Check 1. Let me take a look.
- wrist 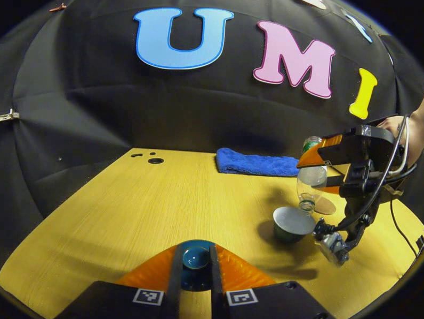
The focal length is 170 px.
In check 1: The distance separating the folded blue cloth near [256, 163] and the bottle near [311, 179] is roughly 33.8 cm.
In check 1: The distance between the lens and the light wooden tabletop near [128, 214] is 26.8 cm.
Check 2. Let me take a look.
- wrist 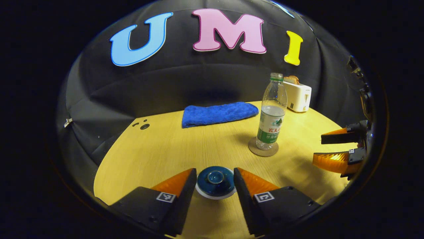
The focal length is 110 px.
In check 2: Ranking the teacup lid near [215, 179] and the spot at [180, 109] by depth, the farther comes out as the spot at [180, 109].
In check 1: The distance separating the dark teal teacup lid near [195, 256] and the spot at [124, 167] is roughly 45.2 cm.
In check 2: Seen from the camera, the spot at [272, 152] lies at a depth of 24.7 cm.
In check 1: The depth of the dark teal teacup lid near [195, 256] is 11.5 cm.
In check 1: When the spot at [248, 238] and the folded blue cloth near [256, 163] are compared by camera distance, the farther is the folded blue cloth near [256, 163].
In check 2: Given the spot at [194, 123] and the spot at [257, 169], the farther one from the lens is the spot at [194, 123].
